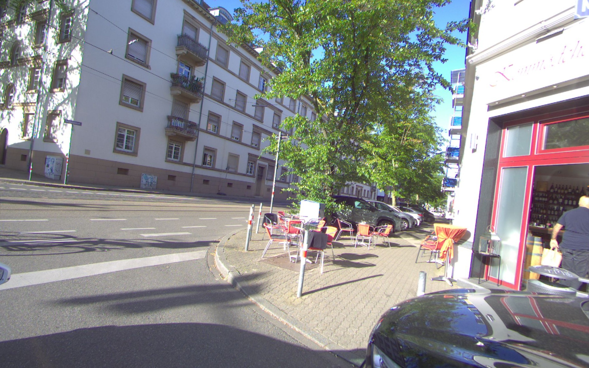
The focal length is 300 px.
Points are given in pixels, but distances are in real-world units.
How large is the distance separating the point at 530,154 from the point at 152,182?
2352 cm

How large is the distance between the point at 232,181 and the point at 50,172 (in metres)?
15.9

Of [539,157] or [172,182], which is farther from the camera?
[172,182]

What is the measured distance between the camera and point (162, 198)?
1832cm

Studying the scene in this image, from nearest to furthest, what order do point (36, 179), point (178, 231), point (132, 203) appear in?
point (178, 231), point (132, 203), point (36, 179)

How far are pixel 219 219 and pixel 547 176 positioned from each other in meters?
13.0

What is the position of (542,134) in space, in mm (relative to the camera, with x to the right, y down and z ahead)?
(4300, -963, 5277)

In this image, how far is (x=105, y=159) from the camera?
20.4 m

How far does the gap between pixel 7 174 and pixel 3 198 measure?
11147 millimetres

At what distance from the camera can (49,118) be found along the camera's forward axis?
65.4ft

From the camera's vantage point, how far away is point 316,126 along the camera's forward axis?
10.9m

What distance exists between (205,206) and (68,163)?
817 cm

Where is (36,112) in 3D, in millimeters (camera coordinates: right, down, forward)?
(-17694, -5251, 20640)

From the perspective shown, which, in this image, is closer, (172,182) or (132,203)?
(132,203)

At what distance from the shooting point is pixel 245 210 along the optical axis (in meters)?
18.3

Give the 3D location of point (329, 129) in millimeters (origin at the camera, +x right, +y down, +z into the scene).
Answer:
(1180, -2128, 10674)

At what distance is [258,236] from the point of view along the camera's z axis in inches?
359

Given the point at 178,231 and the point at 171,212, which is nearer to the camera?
the point at 178,231

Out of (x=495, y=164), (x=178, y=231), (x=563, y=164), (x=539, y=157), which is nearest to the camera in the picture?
(x=563, y=164)

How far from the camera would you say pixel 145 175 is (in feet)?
74.8

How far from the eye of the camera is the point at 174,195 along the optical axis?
23016 millimetres

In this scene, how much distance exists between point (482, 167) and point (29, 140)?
2683cm

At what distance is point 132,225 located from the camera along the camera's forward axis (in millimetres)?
8417
